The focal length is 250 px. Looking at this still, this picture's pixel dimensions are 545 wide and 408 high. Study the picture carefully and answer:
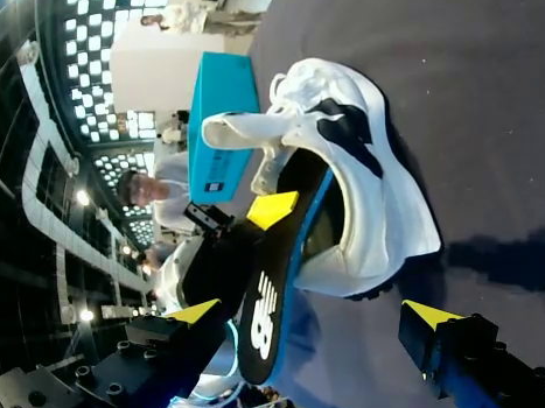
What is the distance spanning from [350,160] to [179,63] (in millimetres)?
5895

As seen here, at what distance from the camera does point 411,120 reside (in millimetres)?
189

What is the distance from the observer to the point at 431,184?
0.176 metres

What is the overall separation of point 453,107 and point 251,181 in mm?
499

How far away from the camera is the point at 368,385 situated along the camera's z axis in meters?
0.246

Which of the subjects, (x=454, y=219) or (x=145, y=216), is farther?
(x=145, y=216)

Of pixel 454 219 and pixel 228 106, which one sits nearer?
pixel 454 219

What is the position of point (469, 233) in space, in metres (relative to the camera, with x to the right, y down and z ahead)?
(0.149, 0.022, 0.142)

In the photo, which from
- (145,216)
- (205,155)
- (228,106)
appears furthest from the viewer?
(145,216)

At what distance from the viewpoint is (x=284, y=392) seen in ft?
1.784

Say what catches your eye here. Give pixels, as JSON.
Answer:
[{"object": "insole", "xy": [264, 319]}]

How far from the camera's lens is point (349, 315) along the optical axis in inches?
11.20

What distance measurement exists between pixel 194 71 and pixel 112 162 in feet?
11.262

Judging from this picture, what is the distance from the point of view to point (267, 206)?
0.624ft

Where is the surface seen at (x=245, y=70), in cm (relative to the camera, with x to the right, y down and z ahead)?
(-8.4, -35.9, 59.2)

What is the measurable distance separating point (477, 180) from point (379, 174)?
0.262ft

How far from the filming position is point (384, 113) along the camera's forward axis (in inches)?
8.28

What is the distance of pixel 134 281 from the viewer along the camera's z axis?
254.14 inches
